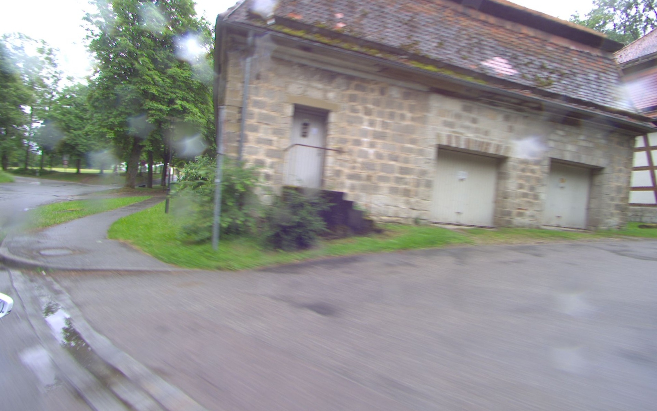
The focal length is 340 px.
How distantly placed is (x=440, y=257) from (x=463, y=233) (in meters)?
3.23

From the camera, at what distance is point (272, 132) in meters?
8.33

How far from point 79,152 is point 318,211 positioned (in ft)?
193

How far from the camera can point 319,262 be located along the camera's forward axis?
620cm

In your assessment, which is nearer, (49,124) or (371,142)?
(371,142)

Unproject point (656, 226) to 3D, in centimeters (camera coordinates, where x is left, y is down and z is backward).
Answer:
(-1287, 44, -1330)

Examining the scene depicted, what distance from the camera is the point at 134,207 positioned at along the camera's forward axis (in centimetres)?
1476

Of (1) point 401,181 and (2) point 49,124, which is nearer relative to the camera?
(1) point 401,181

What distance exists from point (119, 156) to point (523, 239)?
101ft

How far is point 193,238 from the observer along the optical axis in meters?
8.03

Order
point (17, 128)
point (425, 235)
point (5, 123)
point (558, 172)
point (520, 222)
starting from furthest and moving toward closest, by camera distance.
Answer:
1. point (17, 128)
2. point (5, 123)
3. point (558, 172)
4. point (520, 222)
5. point (425, 235)

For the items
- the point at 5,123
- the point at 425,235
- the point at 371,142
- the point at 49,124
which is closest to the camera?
the point at 425,235

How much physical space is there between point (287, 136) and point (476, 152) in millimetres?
6038

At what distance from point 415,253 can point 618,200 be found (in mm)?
10412

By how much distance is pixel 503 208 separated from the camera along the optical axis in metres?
10.8

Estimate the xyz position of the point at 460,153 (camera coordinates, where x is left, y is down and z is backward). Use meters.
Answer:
(-4.08, -1.84, -10.60)

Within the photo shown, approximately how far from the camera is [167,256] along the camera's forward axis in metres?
6.37

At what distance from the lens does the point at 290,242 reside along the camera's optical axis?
22.6 feet

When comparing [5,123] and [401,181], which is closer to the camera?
[401,181]

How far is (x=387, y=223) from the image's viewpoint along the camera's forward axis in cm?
928

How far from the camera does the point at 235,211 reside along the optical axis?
7.41 meters

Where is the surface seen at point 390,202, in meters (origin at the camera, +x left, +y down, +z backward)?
(-1.67, -0.31, -9.40)

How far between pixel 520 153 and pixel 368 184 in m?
5.41
